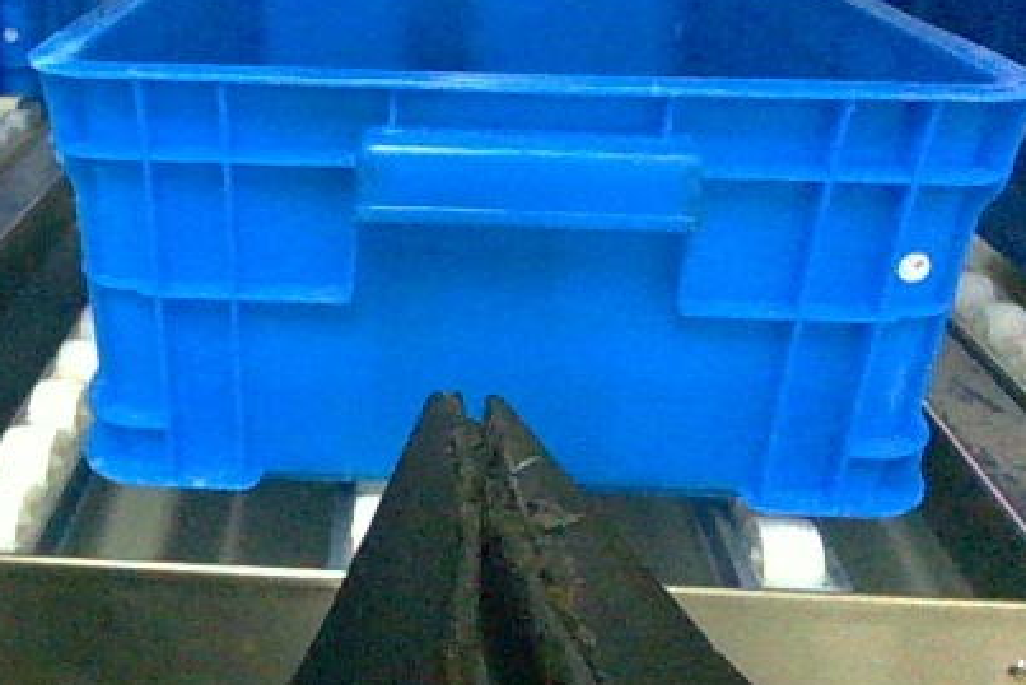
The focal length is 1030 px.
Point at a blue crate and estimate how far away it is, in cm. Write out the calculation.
Location: (622, 174)
Edge pixels: (74, 185), (974, 224)
Size in the image = sqrt((974 - 74)^2 + (224 - 185)^2) = 901 px
Actual size ≈ 28.8 cm
Depth = focal length * actual size / size in the image = 1030 * 28.8 / 901 = 32.9 cm
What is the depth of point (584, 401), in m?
0.352
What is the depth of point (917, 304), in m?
0.335
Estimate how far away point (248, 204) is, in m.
0.327
